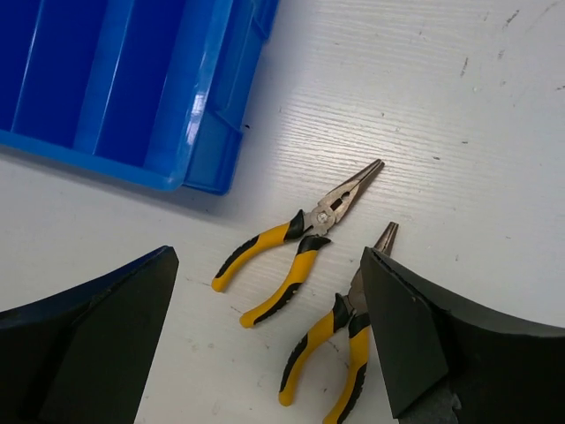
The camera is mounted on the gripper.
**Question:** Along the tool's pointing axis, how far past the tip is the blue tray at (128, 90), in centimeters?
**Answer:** Roughly 17.5 centimeters

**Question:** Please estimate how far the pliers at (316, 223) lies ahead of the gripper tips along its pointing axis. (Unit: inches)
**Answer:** Roughly 3.3 inches

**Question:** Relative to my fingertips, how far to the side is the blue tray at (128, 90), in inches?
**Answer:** 4.8 inches left

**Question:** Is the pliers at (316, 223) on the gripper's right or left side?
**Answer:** Right

